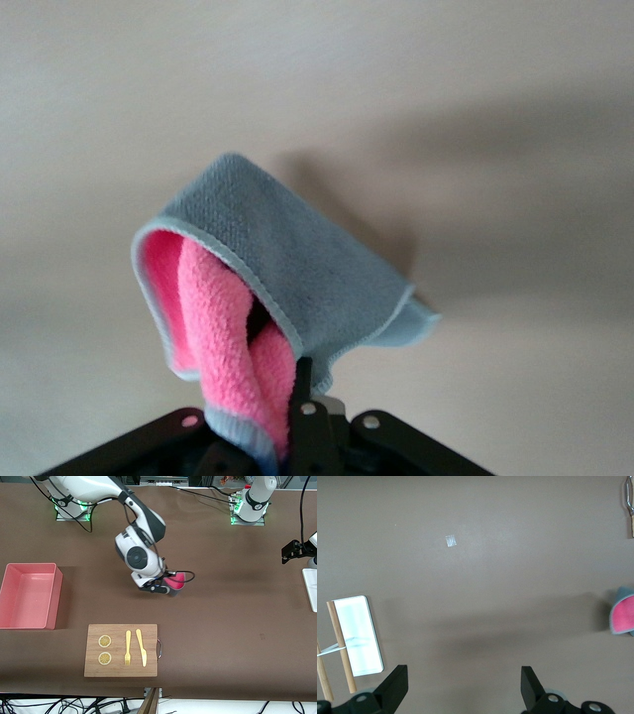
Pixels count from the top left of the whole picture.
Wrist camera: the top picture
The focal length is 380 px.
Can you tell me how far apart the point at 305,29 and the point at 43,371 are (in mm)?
429

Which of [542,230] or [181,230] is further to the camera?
[542,230]

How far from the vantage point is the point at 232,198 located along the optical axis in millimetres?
148

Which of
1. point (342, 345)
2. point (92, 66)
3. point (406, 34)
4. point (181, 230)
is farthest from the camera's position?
point (92, 66)

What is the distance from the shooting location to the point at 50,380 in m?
0.408

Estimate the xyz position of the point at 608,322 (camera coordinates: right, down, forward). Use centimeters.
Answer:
(18.7, 5.4, 24.6)

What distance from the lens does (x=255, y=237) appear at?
148 mm

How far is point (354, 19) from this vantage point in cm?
20.7

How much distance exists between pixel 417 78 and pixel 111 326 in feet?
1.082

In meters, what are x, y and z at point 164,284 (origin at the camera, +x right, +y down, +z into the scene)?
(-0.064, 0.019, 0.158)

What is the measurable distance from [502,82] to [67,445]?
57.6cm

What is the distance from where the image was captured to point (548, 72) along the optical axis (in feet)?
0.649

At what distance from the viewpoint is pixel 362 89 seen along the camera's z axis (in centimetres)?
22.1

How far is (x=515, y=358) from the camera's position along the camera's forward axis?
0.273 metres

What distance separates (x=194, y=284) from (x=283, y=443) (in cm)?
5.6

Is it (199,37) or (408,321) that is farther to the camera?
(408,321)

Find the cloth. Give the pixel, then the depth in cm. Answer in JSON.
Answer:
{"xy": [278, 268], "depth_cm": 15.1}

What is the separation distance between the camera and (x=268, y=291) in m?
0.140
